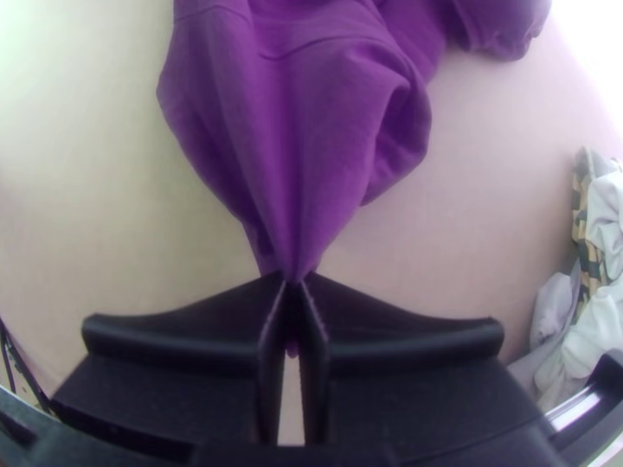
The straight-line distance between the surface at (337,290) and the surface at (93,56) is 0.224 metres.
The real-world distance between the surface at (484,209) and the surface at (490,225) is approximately 0.013 metres.
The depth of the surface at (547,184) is 0.198 metres.
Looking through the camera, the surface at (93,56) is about 0.142 metres away.
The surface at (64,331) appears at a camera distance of 0.148 metres.
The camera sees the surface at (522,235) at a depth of 0.194 metres.
